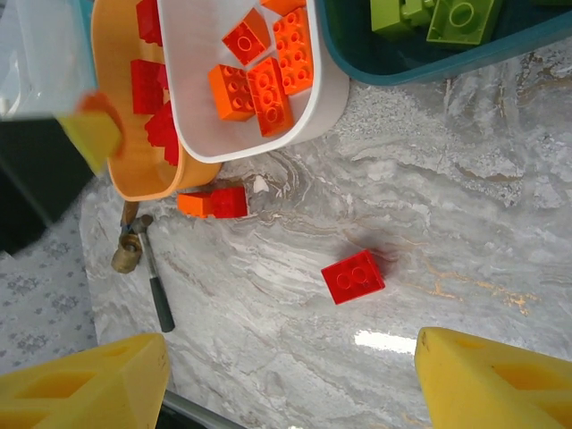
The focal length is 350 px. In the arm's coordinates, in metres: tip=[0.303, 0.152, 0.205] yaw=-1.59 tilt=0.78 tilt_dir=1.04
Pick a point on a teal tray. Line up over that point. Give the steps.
Teal tray: at (372, 60)
Spot straight below the gripper: (472, 244)
Error right in the picture ≈ -0.057 m
Error up in the picture ≈ 0.127 m
Picture right, in the arm's axes = (cos(yaw), sin(yaw)) = (cos(-1.59), sin(-1.59)) = (-0.019, -1.000)
Picture up, in the arm's axes = (-sin(yaw), cos(yaw)) = (1.000, -0.019)
Move = error right × picture right + error up × picture up = -0.057 × (-0.019, -1.000) + 0.127 × (1.000, -0.019) = (0.128, 0.055) m
Goal = tip + move = (0.303, 0.152) + (0.128, 0.055) = (0.431, 0.207) m
Length of the move = √(0.128² + 0.055²) = 0.139 m
Lined up to begin with (within 0.02 m)? 0.139 ≥ 0.02, so no
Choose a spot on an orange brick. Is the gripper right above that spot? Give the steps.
Orange brick: at (229, 84)
Spot straight below the gripper: (472, 244)
Error right in the picture ≈ -0.198 m
Error up in the picture ≈ 0.136 m
Picture right, in the arm's axes = (cos(yaw), sin(yaw)) = (cos(-1.59), sin(-1.59)) = (-0.019, -1.000)
Picture up, in the arm's axes = (-sin(yaw), cos(yaw)) = (1.000, -0.019)
Move = error right × picture right + error up × picture up = -0.198 × (-0.019, -1.000) + 0.136 × (1.000, -0.019) = (0.140, 0.195) m
Goal = tip + move = (0.303, 0.152) + (0.140, 0.195) = (0.443, 0.347) m
Length of the move = √(0.140² + 0.195²) = 0.240 m
Lined up (within 0.02 m)? 0.240 ≥ 0.02, so no
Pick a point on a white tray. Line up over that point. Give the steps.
White tray: at (195, 26)
Spot straight below the gripper: (472, 244)
Error right in the picture ≈ -0.238 m
Error up in the picture ≈ 0.198 m
Picture right, in the arm's axes = (cos(yaw), sin(yaw)) = (cos(-1.59), sin(-1.59)) = (-0.019, -1.000)
Picture up, in the arm's axes = (-sin(yaw), cos(yaw)) = (1.000, -0.019)
Move = error right × picture right + error up × picture up = -0.238 × (-0.019, -1.000) + 0.198 × (1.000, -0.019) = (0.203, 0.234) m
Goal = tip + move = (0.303, 0.152) + (0.203, 0.234) = (0.506, 0.386) m
Length of the move = √(0.203² + 0.234²) = 0.310 m
Lined up to begin with (within 0.02 m)? 0.310 ≥ 0.02, so no
